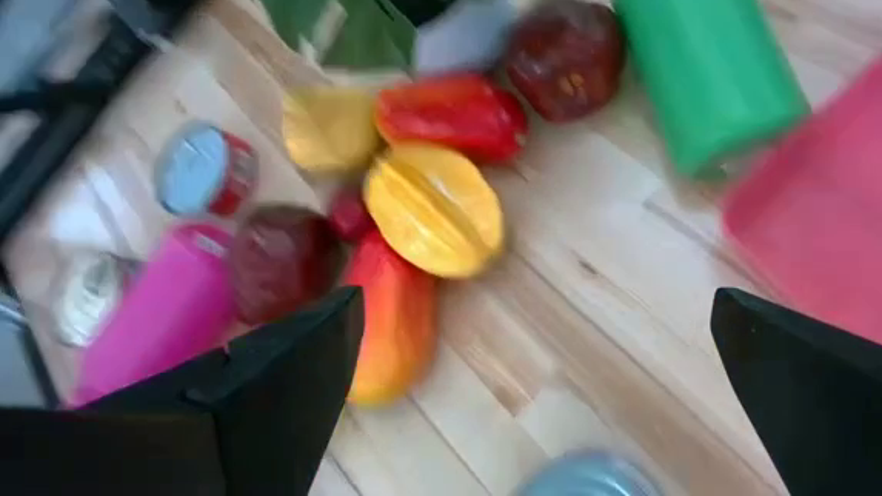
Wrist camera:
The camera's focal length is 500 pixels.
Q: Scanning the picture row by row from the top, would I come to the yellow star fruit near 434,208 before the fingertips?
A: Yes.
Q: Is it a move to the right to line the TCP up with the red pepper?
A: No.
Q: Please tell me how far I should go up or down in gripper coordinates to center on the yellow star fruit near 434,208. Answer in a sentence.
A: For the arm to point straight at the yellow star fruit near 434,208, its up/down shift in the gripper's frame is 2 inches down.
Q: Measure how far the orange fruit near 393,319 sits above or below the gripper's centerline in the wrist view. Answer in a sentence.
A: Jog 4 inches down.
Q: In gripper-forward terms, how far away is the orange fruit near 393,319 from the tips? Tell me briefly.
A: Estimated 7 inches.
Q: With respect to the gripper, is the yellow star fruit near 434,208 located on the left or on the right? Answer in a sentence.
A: For the yellow star fruit near 434,208, it's left.
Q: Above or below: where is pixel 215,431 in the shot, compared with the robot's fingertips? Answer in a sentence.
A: Pixel 215,431 appears below the robot's fingertips in the shot.
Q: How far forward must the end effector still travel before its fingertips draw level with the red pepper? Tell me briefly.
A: 9 inches forward.
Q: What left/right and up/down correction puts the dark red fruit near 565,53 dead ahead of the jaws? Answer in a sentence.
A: Move 1 inch to the right and 2 inches up to align with the dark red fruit near 565,53.
